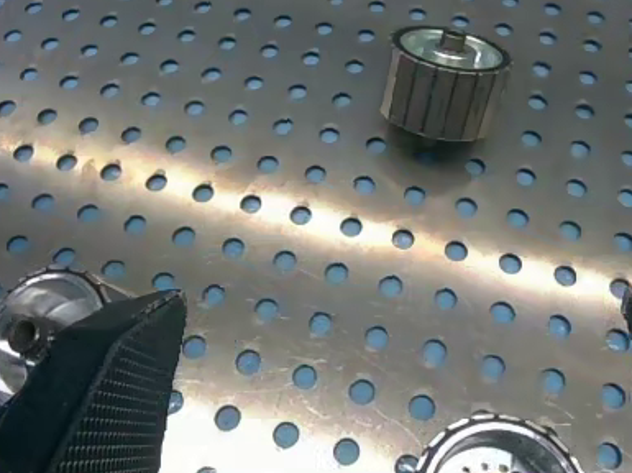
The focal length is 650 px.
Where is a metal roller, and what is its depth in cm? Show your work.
Pixel: (447, 74)
Edge pixels: (389, 76), (501, 93)
Size in the image = √((501 - 389)² + (93 - 76)²) = 113 px
Real size ≈ 3.6 cm
Distance from the camera = focal length · real size / size in the image = 650 · 3.6 / 113 = 20.7 cm
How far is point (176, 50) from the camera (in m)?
0.255
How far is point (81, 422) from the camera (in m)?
0.066
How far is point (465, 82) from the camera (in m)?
0.200
